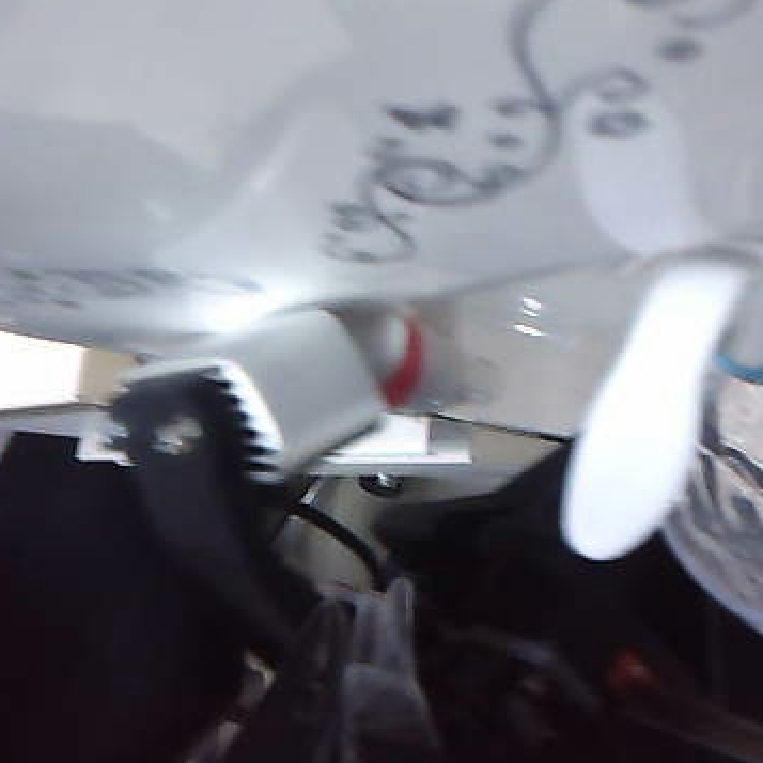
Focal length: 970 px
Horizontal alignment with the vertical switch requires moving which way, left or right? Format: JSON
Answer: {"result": "right"}
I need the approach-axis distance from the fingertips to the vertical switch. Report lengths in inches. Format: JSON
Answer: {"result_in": 2.0}
